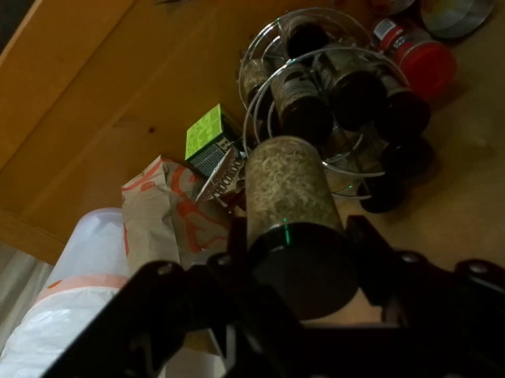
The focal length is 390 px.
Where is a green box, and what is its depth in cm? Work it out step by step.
Position in the image: (212, 134)
Edges: (186, 162), (235, 122)
Span in pixels = sqrt((235 - 186)^2 + (162 - 122)^2) = 63 px
True span ≈ 9.0 cm
Distance from the camera = focal length * true span / span in pixels = 390 * 9.0 / 63 = 55.7 cm
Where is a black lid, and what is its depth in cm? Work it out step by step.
Position in the image: (402, 121)
Edges: (390, 141), (416, 95)
Span in pixels = sqrt((416 - 390)^2 + (141 - 95)^2) = 53 px
True span ≈ 4.3 cm
Distance from the camera = focal length * true span / span in pixels = 390 * 4.3 / 53 = 31.6 cm
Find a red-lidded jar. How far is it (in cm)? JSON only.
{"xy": [423, 56], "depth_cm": 40.7}
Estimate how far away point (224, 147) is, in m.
0.516
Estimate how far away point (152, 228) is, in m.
0.496
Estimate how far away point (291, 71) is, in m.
0.365
